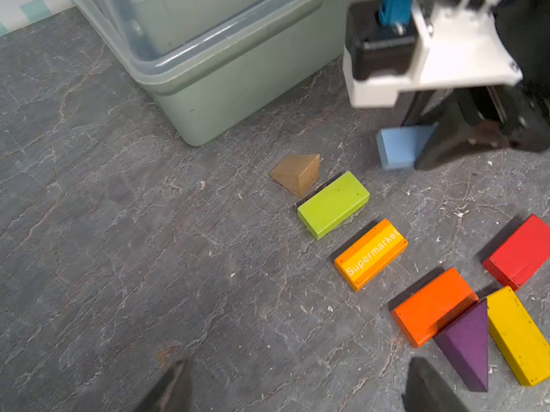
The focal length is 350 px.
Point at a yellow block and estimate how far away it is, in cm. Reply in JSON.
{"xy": [528, 353], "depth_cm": 24.8}
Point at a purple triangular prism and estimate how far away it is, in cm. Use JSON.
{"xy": [463, 340], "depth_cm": 24.2}
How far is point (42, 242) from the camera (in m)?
0.318
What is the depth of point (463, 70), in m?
0.191
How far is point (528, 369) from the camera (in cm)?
24.4
